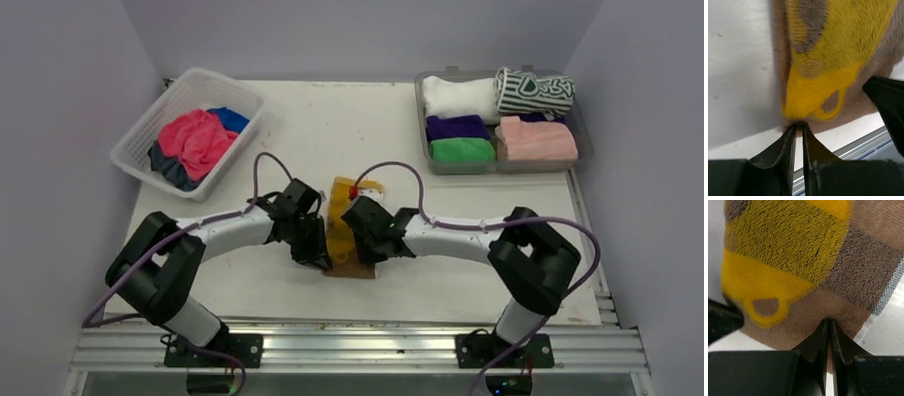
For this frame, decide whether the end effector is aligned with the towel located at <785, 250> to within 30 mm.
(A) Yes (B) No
(B)
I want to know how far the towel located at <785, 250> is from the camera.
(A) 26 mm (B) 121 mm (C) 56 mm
(B)
